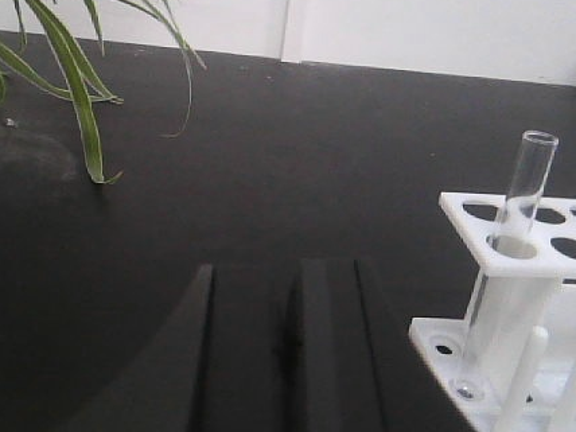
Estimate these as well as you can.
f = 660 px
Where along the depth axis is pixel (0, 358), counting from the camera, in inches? 13.6
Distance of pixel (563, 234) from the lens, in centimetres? 34.5
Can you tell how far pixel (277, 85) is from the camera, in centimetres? 76.9
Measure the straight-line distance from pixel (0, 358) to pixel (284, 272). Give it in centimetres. 17.6
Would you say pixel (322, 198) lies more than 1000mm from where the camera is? no
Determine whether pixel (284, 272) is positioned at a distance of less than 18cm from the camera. no
